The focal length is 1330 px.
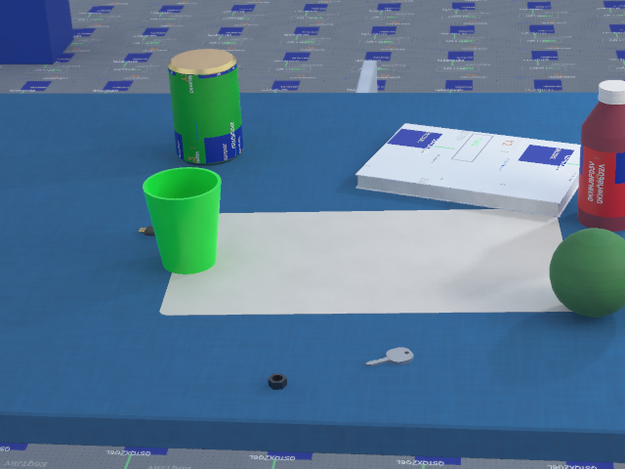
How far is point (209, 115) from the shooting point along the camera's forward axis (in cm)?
141.6

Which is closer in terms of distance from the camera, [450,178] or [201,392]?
[201,392]

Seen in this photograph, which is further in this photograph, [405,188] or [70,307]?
[405,188]

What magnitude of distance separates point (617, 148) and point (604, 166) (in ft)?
0.073

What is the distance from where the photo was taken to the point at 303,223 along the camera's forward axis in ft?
4.293

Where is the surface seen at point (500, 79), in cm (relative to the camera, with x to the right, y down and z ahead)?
(57.5, -47.3, 408.0)

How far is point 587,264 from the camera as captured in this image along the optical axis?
1081 mm

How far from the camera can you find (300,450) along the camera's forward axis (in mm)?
1019

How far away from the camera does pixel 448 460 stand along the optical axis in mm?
2374

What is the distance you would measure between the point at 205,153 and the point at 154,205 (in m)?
0.252

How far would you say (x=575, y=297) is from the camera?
3.580ft

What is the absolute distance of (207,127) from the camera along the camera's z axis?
4.664 feet

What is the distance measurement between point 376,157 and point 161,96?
36.0cm

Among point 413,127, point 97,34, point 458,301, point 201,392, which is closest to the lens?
point 201,392

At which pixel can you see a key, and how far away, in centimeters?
(394, 357), 107.6 centimeters

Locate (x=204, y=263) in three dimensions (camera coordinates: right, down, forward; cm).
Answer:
(-9.9, 2.6, 122.5)

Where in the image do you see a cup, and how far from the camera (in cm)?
(185,218), 119.0 cm

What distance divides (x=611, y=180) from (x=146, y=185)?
42.9cm

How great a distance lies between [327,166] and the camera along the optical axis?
1.429 meters
